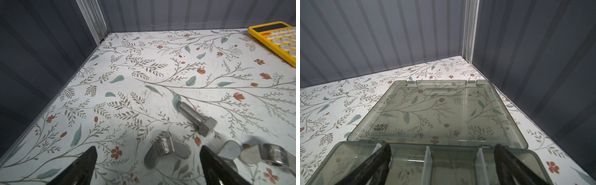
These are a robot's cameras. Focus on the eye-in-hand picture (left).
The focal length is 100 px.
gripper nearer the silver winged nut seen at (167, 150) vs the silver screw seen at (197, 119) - The silver winged nut.
